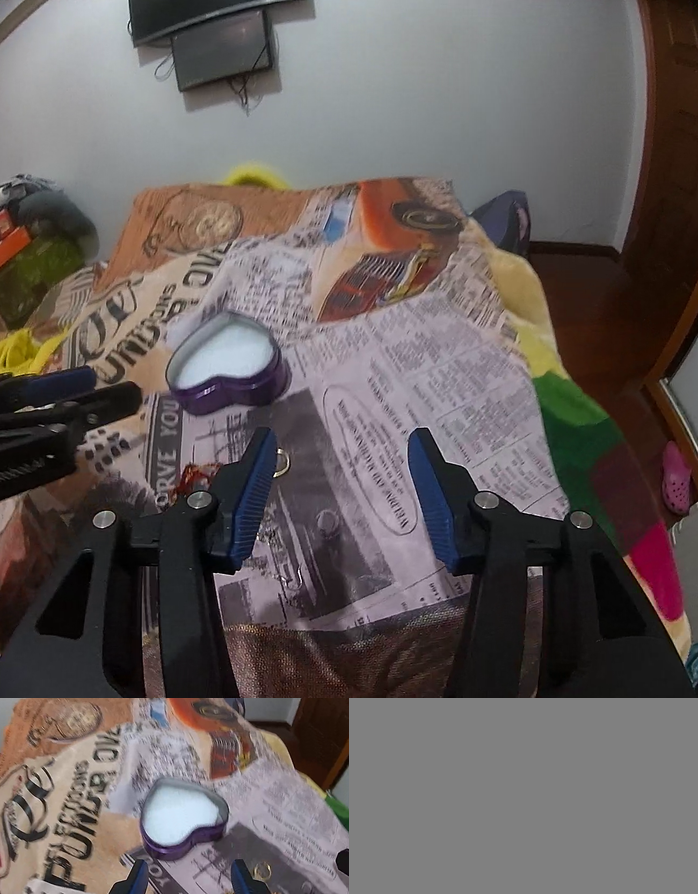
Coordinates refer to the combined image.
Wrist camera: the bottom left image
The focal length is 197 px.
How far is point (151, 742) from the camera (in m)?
0.297
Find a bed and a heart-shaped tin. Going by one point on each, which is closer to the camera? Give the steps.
Bed: at (282, 813), depth ≈ 25.6 cm
Heart-shaped tin: at (184, 822), depth ≈ 21.0 cm
Depths: 21.0 < 25.6
Answer: heart-shaped tin
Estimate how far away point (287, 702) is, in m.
1.669
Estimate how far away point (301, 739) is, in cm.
175.5
